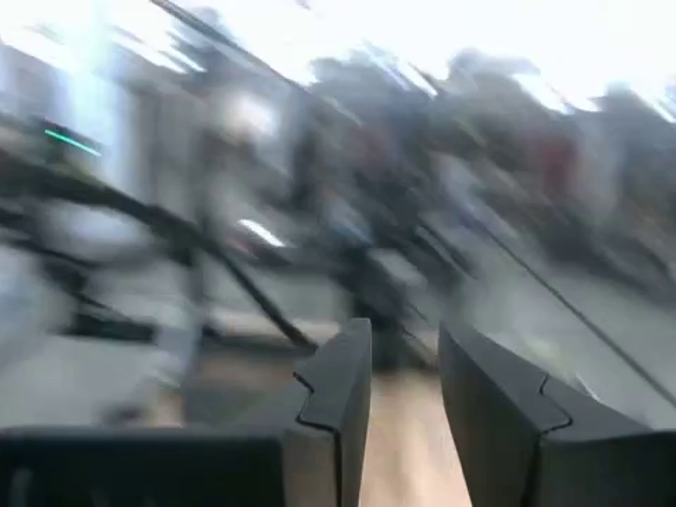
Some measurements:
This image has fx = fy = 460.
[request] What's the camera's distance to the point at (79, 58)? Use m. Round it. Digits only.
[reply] 2.12
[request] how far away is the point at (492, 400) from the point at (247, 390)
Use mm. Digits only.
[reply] 640
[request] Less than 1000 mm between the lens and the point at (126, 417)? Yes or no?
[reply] Yes.
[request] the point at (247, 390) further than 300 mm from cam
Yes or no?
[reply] Yes.
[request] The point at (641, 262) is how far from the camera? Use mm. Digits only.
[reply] 3445
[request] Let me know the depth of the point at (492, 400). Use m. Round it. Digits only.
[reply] 0.07
